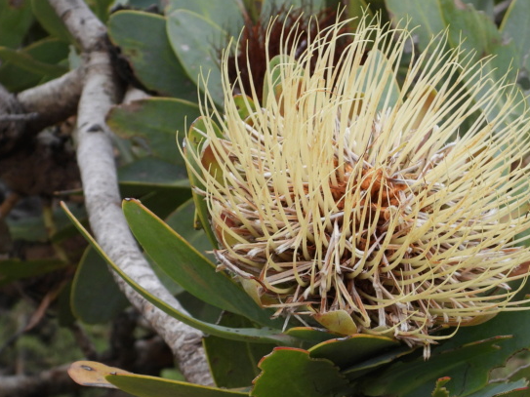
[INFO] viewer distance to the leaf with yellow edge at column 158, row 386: 468 millimetres
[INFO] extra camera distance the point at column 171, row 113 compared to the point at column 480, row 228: 118 millimetres
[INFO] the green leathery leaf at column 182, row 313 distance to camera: 480 millimetres
